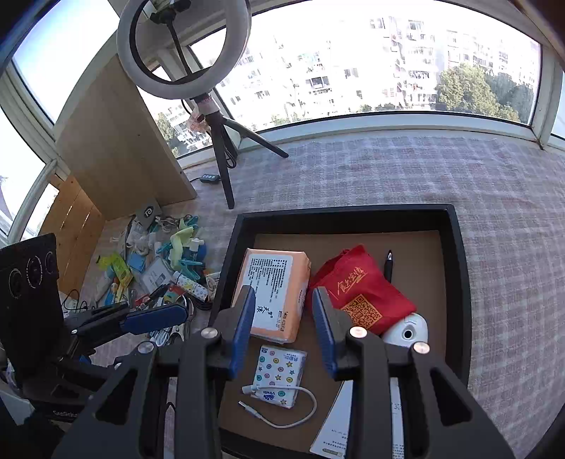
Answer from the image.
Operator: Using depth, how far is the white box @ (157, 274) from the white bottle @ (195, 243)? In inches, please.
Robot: roughly 4.3 in
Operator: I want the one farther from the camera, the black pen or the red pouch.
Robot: the black pen
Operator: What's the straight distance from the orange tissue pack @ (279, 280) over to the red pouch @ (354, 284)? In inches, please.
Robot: roughly 3.5 in
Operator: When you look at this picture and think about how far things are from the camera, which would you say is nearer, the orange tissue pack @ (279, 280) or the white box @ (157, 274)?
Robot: the orange tissue pack
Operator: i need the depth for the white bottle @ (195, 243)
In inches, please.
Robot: roughly 14.4 in
